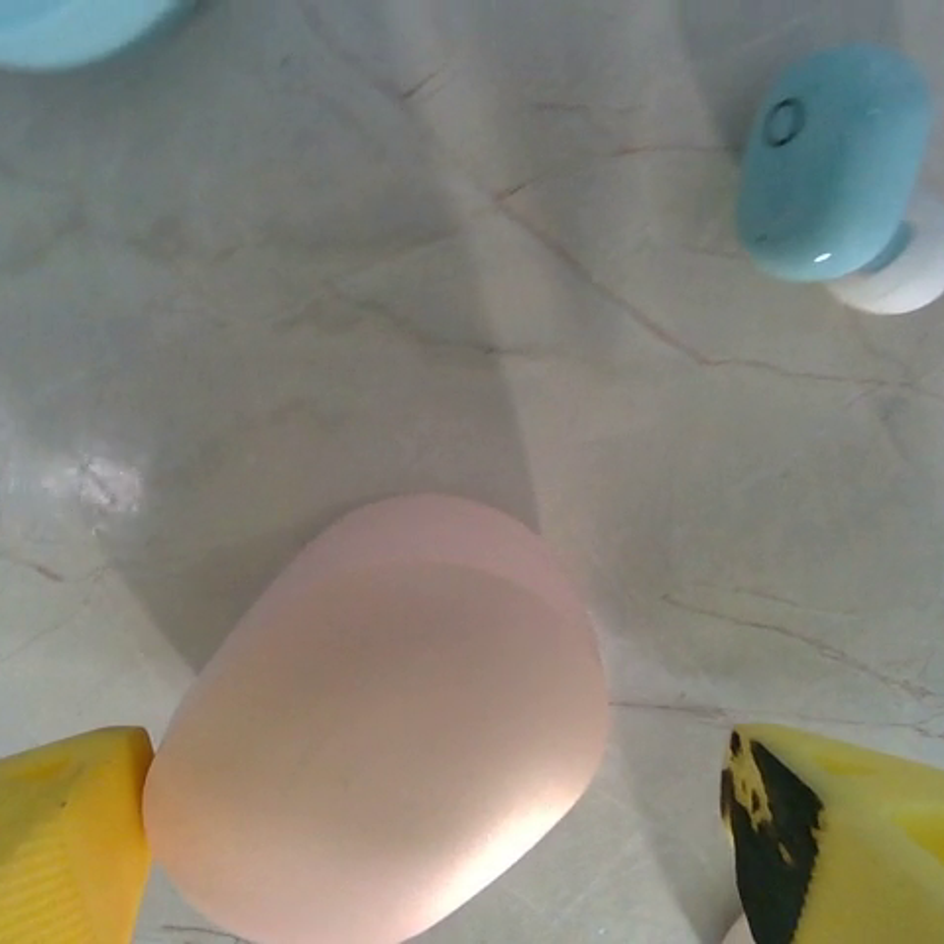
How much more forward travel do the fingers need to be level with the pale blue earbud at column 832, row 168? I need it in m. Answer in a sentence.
Counting only the direction the gripper points, the pale blue earbud at column 832, row 168 is ahead of the jaw tips by 0.01 m.
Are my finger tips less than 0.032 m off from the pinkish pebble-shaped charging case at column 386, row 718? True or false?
true
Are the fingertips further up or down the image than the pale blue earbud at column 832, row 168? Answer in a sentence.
The fingertips are further down in the image.
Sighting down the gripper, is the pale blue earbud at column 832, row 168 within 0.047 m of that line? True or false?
false
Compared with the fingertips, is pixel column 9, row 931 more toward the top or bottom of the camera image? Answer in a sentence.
Pixel column 9, row 931 is nearer the bottom of the camera image than the fingertips.
